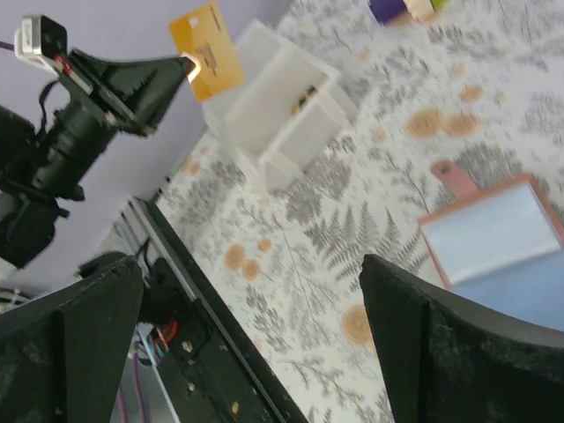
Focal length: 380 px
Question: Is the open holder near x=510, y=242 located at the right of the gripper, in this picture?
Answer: yes

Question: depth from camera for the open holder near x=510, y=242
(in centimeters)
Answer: 32.6

